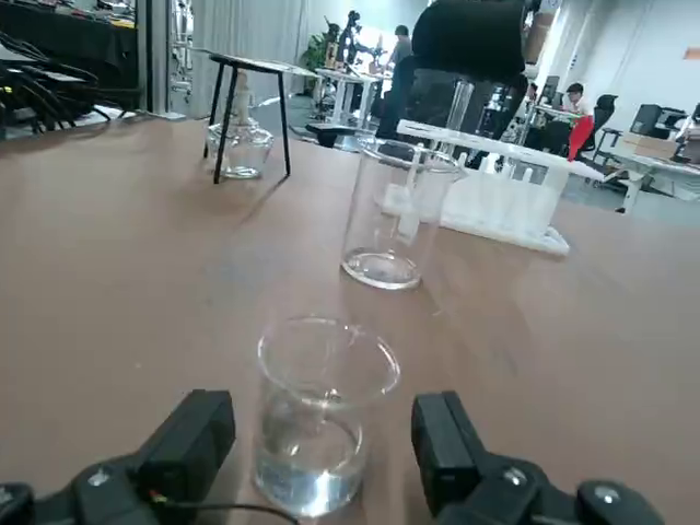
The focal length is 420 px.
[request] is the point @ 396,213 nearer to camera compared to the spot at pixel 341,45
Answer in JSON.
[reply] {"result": true}
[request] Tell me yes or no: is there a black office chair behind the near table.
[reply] Yes, there is a black office chair behind the table.
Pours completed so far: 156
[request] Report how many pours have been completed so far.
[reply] 156 pours have been completed so far.
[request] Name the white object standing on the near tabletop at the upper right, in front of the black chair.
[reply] It is a white test tube rack.
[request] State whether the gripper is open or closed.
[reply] The gripper is open.
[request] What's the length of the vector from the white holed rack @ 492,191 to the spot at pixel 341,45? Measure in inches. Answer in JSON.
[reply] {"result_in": 202.9}
